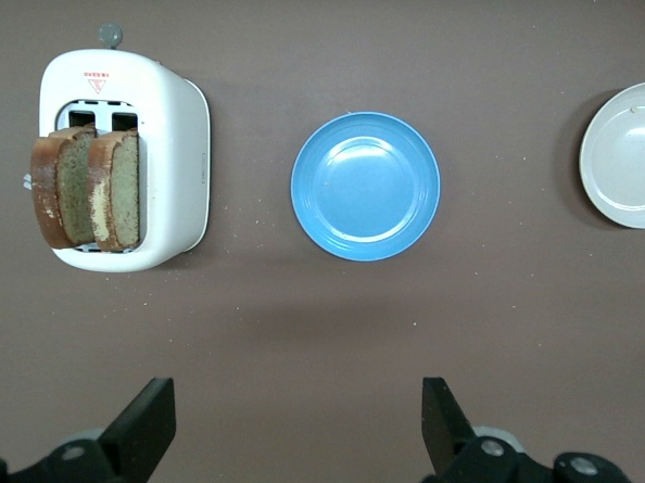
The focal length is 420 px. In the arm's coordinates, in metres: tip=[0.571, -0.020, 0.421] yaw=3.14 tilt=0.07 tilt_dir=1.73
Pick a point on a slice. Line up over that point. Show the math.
Slice: at (60, 154)
Going straight down, the gripper lands at: (315, 224)
Error right in the picture ≈ -0.208 m
Error up in the picture ≈ 0.097 m
Picture right, in the arm's axes = (cos(yaw), sin(yaw)) = (cos(3.14), sin(3.14)) = (-1.000, 0.002)
Picture up, in the arm's axes = (-sin(yaw), cos(yaw)) = (-0.002, -1.000)
Move = error right * picture right + error up * picture up = -0.208 * (-1.000, 0.002) + 0.097 * (-0.002, -1.000) = (0.208, -0.097) m
Goal = tip + move = (0.571, -0.020) + (0.208, -0.097) = (0.779, -0.117) m
Distance to move = sqrt(0.208^2 + (-0.097)^2) = 0.230 m
Lined up already (within 0.02 m)? 0.230 >= 0.02, so no
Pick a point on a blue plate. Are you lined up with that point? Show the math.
Blue plate: at (364, 178)
Going straight down, the gripper lands at: (315, 224)
Error right in the picture ≈ 0.068 m
Error up in the picture ≈ 0.061 m
Picture right, in the arm's axes = (cos(yaw), sin(yaw)) = (cos(3.14), sin(3.14)) = (-1.000, 0.002)
Picture up, in the arm's axes = (-sin(yaw), cos(yaw)) = (-0.002, -1.000)
Move = error right * picture right + error up * picture up = 0.068 * (-1.000, 0.002) + 0.061 * (-0.002, -1.000) = (-0.068, -0.061) m
Goal = tip + move = (0.571, -0.020) + (-0.068, -0.061) = (0.503, -0.081) m
Distance to move = sqrt((-0.068)^2 + (-0.061)^2) = 0.091 m
Lined up (within 0.02 m)? 0.091 >= 0.02, so no
